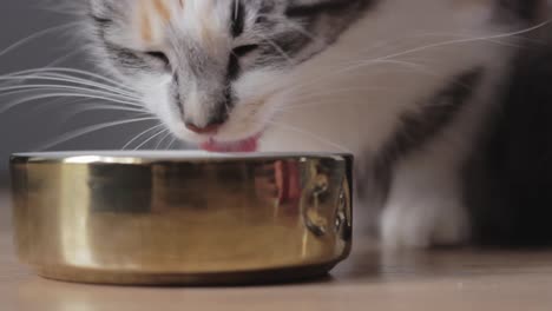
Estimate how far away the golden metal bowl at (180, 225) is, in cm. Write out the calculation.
Endpoints: (12, 216), (352, 216)
True size ≈ 11.9 cm
Size in the image = 352 - 12 = 340 px
Focal length ≈ 1540 px
Depth = focal length * true size / size in the image = 1540 * 11.9 / 340 = 53.9 cm
